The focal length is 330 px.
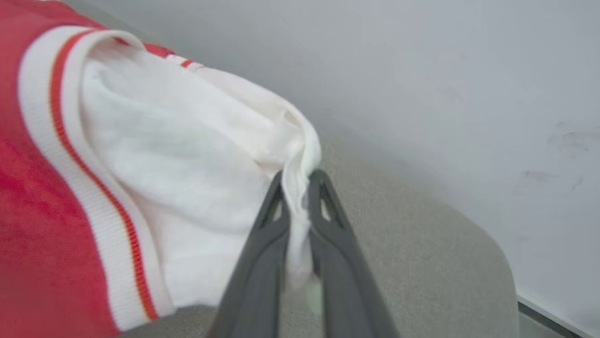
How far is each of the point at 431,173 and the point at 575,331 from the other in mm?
664

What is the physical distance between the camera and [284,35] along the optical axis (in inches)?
20.00

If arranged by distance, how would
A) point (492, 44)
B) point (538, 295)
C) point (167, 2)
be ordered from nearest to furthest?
1. point (492, 44)
2. point (167, 2)
3. point (538, 295)

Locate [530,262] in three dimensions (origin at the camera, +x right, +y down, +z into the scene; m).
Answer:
(0.514, 0.208, 0.716)

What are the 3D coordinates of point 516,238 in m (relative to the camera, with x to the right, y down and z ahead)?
(0.454, 0.145, 0.672)

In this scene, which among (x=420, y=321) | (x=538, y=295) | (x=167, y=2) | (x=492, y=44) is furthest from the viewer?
(x=538, y=295)

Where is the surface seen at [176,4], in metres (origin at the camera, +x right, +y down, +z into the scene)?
(-0.208, -0.277, 0.527)

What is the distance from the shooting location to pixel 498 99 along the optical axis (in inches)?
18.78

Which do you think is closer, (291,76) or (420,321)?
(420,321)

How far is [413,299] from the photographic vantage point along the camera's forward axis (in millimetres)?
362

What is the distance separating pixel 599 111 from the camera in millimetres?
445

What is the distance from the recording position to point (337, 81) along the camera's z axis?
21.21 inches

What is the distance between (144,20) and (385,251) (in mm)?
562

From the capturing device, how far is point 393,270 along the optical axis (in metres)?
0.373

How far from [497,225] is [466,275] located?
1.011 feet

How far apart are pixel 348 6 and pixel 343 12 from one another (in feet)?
0.036

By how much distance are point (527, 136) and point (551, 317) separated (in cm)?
62.0

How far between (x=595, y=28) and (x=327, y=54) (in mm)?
345

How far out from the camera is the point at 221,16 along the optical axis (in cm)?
51.7

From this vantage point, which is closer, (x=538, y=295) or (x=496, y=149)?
(x=496, y=149)

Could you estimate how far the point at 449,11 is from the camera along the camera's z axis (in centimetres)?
41.4

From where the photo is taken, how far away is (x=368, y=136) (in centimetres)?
60.0

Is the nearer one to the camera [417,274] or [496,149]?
[417,274]
